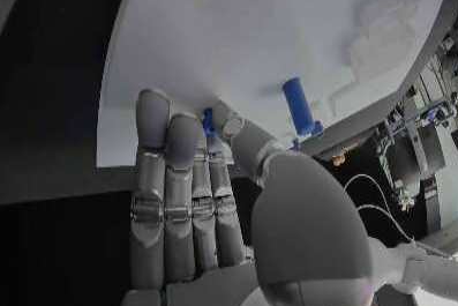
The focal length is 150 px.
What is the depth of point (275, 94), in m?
0.15
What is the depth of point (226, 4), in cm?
6.1
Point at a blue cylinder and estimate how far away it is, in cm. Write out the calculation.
Location: (294, 94)
Opposite edges: (290, 80), (307, 133)
Apparent size = √((307 − 290)² + (133 − 80)²) = 56 px
Real size ≈ 3.6 cm
Distance from the camera = focal length × real size ÷ apparent size = 150 × 3.6 ÷ 56 = 9.6 cm
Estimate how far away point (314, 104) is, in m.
0.19
